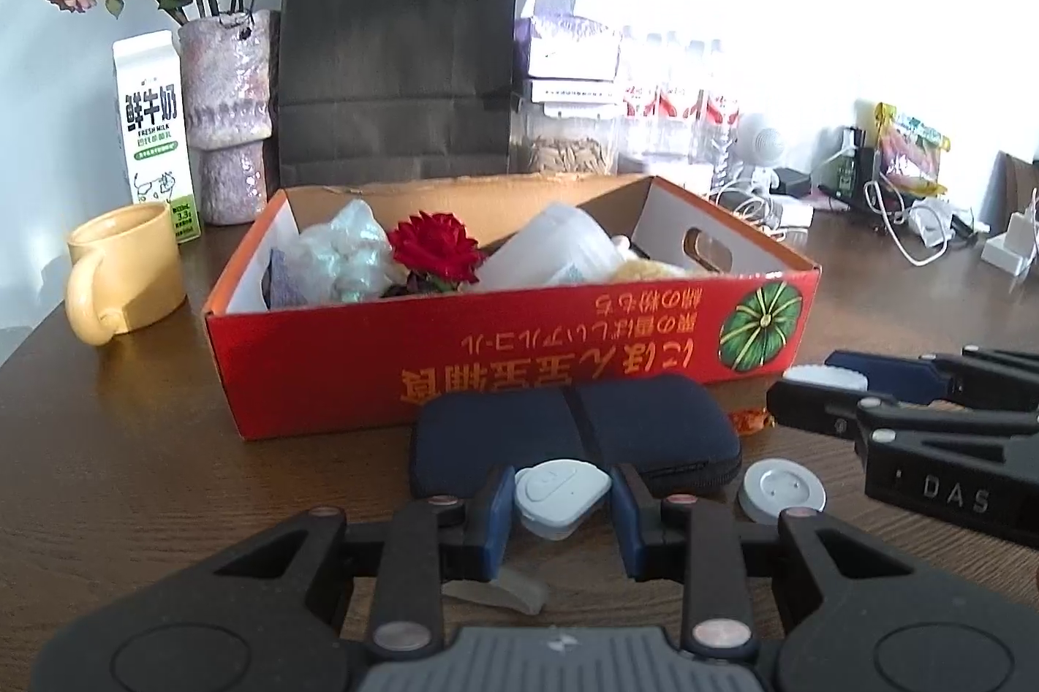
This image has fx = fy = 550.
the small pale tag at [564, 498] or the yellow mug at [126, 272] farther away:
yellow mug
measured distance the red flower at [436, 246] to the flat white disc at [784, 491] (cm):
22.1
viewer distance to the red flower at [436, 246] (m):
0.298
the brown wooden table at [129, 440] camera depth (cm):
22.3
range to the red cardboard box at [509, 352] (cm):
25.5
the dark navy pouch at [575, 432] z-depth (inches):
8.7
